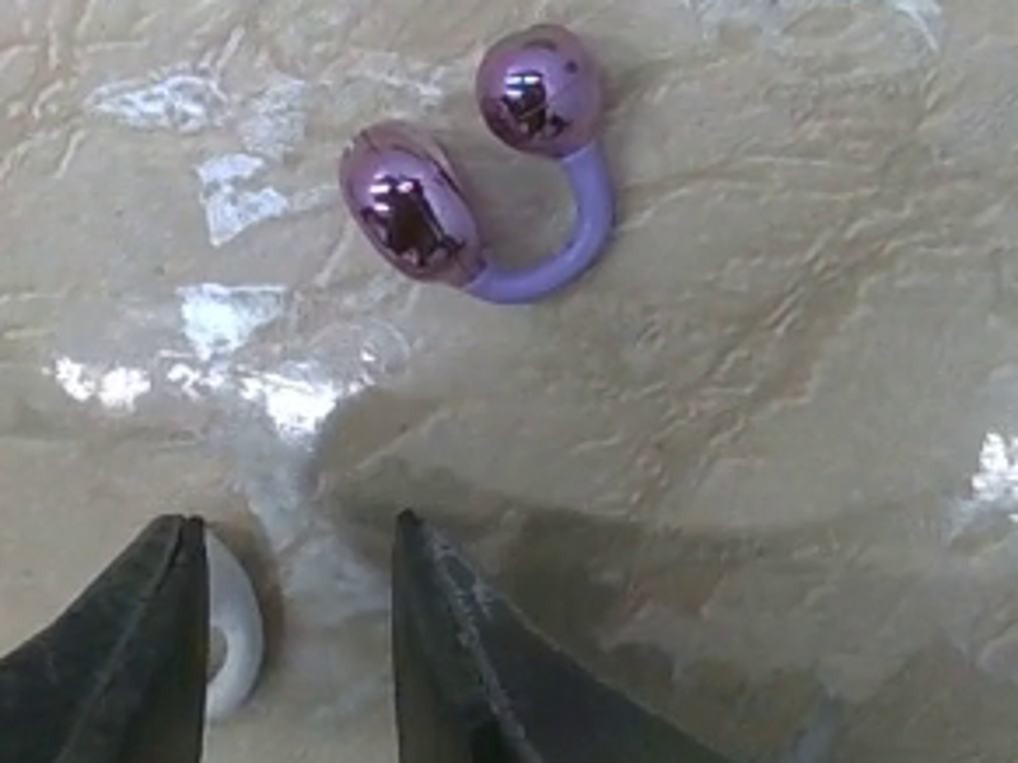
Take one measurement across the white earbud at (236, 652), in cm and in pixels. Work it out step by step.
Physical size: about 2.0 cm
Edges: (236, 558), (236, 712)
Apparent size = 712 - 558 = 154 px
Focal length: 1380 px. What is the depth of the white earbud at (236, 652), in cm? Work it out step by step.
Distance from the camera = focal length * physical size / apparent size = 1380 * 2.0 / 154 = 17.9 cm
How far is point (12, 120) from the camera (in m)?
0.172
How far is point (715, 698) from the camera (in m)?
0.153
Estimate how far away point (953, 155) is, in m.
0.133
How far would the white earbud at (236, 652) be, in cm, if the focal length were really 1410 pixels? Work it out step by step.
Distance from the camera = focal length * physical size / apparent size = 1410 * 2.0 / 154 = 18.3 cm
